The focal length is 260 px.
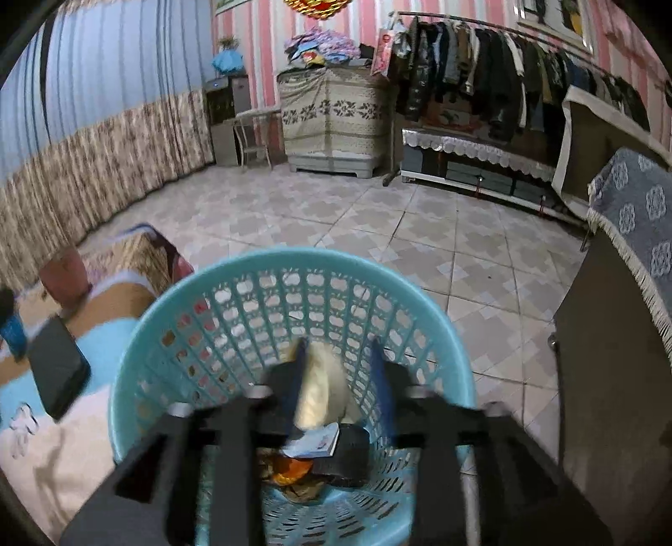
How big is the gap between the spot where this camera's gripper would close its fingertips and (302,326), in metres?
0.159

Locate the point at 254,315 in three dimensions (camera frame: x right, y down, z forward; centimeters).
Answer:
(-8.6, 4.1, 25.7)

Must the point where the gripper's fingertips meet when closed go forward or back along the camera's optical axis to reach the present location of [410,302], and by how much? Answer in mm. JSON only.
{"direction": "forward", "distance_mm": 68}

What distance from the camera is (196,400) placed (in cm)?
20.7

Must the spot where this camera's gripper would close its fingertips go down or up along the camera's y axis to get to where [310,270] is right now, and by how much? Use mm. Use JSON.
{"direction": "up", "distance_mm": 42}

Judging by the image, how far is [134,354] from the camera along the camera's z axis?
144mm

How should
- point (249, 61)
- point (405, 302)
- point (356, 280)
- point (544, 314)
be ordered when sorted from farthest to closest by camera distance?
point (249, 61), point (544, 314), point (356, 280), point (405, 302)

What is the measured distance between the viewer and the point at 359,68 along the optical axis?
1309mm

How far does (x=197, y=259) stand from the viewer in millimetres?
1120

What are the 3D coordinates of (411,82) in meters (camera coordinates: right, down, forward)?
(0.465, -1.213, 1.240)

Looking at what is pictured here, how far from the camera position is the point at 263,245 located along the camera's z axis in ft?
3.853

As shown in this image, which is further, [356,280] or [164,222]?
[164,222]

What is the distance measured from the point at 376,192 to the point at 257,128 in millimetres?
1501

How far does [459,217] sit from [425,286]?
27.03 inches

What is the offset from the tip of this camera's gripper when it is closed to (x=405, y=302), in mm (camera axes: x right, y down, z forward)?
(54, -15, 73)

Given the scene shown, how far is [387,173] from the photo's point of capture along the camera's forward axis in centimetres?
195.7

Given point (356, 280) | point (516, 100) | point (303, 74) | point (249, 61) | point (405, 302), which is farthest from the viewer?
point (249, 61)

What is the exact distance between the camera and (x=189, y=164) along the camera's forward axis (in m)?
2.320

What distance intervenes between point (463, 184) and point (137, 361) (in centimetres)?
193.5

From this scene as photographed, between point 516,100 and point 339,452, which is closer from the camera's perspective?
point 339,452

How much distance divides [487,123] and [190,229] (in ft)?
6.684

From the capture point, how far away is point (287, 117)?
1762 mm

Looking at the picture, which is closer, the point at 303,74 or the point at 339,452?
the point at 339,452

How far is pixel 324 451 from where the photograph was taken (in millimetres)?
235

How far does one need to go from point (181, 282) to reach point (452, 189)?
6.259 feet

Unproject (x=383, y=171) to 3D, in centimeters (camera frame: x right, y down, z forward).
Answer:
(37.2, -83.9, 195.9)

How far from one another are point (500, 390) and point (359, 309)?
2.104 ft
